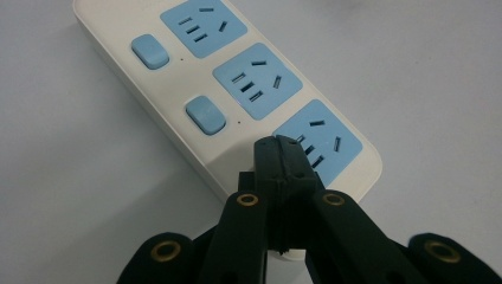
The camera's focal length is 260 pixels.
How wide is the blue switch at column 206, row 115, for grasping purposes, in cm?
That'd be about 1.1 centimeters.
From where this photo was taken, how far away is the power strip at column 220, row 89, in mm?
The camera is 121 millimeters from the power strip at column 220, row 89.
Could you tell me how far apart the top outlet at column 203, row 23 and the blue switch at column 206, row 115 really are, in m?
Somewhere around 0.053 meters.
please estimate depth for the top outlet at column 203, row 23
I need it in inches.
5.2 inches.
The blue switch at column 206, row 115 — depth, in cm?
It's about 11.4 centimeters away.
